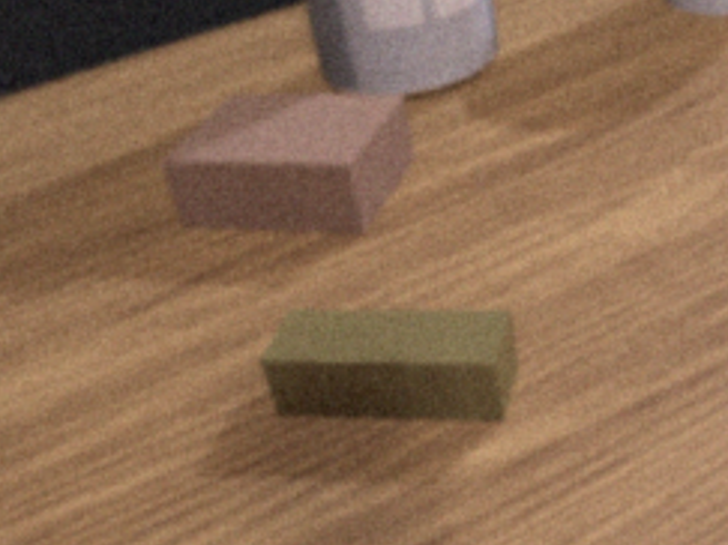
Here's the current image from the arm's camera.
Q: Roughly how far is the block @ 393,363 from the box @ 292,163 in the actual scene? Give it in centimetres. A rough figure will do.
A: 11
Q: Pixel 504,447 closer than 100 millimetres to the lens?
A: No.
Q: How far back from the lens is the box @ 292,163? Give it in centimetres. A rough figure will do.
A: 34
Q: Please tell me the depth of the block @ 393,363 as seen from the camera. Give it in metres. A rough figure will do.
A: 0.26
